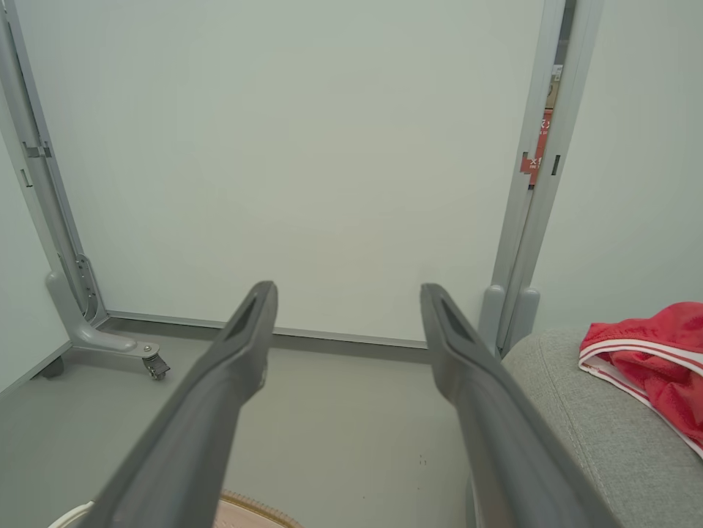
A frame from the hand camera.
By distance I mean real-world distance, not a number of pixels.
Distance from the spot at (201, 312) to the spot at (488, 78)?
Approx. 30.7 in.
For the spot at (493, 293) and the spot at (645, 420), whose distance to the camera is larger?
The spot at (493, 293).
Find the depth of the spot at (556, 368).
Approx. 15.3 in.
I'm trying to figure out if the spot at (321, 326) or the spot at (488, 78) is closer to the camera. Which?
The spot at (488, 78).
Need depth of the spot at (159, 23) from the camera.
Approx. 24.1 in.
